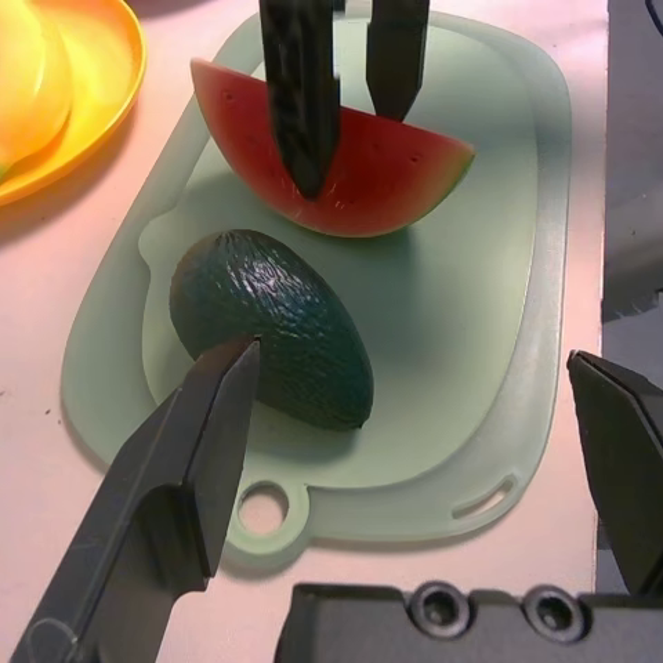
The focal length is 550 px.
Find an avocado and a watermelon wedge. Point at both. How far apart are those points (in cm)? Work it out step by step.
Avocado: pixel (239, 283), depth: about 18.0 cm
Watermelon wedge: pixel (392, 169), depth: about 20.6 cm
Difference in the image plane: about 6.9 cm
Depth difference = 20.6 - 18.0 = 2.6 cm
Distance = sqrt(difference in the image plane^2 + depth difference^2) = sqrt(6.9^2 + 2.6^2) = 7.4 cm
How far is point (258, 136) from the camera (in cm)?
22.1
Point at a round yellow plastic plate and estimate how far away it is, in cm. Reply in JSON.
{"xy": [101, 33], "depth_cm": 31.4}
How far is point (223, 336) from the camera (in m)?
0.179
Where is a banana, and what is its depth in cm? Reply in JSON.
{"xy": [31, 95], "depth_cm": 26.0}
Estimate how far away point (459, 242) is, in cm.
25.5
